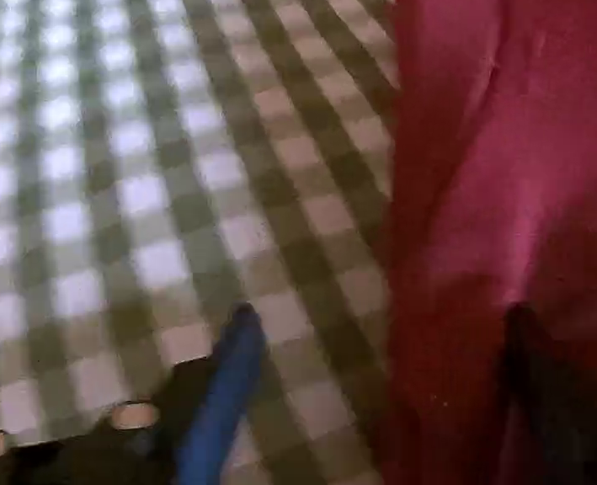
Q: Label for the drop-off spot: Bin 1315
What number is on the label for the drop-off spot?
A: 1315
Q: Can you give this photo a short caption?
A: A gripper hovers over a checked cloth with dark red fabric lying on the right.
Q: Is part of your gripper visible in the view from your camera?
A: Yes, its fingers can be seen at the bottom of the view.
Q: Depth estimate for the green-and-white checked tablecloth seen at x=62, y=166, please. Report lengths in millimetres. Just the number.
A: 205
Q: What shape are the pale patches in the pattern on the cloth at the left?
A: Roughly square
